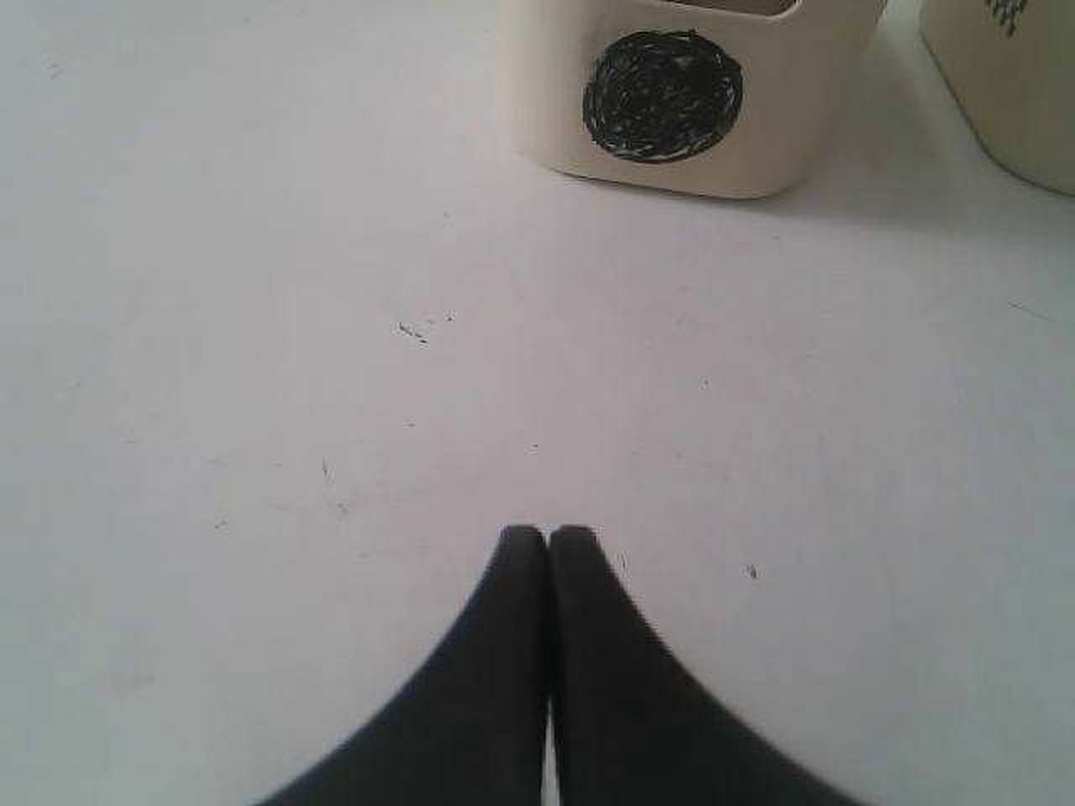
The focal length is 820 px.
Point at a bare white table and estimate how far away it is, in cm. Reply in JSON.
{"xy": [254, 371], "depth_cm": 28.8}
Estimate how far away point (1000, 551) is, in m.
0.273
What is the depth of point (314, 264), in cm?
33.4
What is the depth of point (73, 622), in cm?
21.9
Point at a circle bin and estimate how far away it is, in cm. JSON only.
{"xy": [790, 101], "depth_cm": 35.5}
